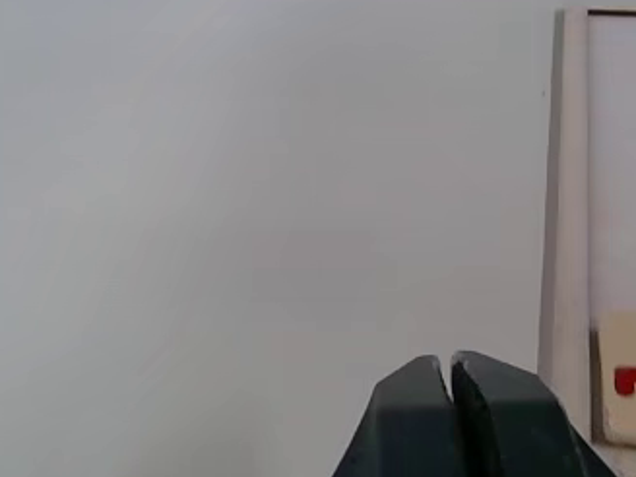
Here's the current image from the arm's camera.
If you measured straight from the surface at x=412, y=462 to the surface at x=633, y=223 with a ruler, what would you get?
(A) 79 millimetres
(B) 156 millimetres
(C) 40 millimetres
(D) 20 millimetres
(B) 156 millimetres
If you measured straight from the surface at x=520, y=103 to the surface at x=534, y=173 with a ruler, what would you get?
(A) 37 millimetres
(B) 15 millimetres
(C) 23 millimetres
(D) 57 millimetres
(A) 37 millimetres
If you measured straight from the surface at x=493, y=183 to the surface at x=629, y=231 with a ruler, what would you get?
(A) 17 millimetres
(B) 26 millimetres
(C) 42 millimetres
(C) 42 millimetres
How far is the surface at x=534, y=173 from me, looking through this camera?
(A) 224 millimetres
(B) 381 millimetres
(A) 224 millimetres
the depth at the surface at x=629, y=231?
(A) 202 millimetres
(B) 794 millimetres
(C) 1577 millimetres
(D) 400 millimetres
(A) 202 millimetres
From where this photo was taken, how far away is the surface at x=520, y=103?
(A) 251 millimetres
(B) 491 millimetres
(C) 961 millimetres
(A) 251 millimetres
